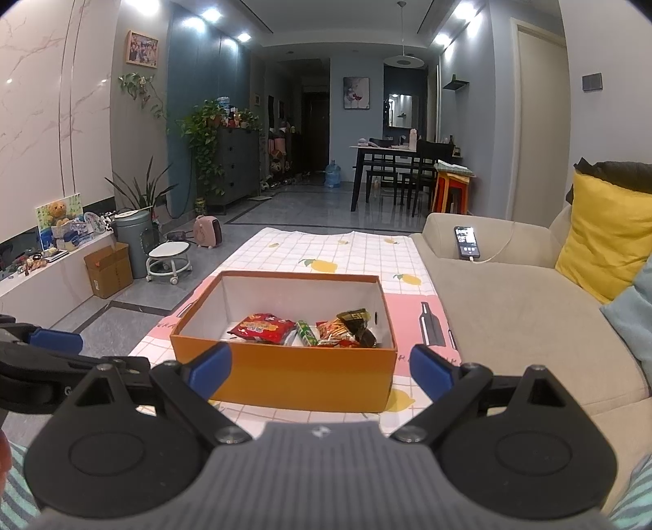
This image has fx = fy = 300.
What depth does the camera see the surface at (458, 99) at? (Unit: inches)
The surface at (458, 99) sits about 114.1 inches away.

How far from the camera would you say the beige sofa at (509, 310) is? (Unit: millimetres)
It's 638 millimetres away.

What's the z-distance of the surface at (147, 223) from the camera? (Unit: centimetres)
Roughly 166.6 centimetres.

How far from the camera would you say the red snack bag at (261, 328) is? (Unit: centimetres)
Depth: 49.8 centimetres.

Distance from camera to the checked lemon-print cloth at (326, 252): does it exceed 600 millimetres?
yes

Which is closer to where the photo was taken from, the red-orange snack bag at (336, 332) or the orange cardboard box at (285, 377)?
Should be the orange cardboard box.

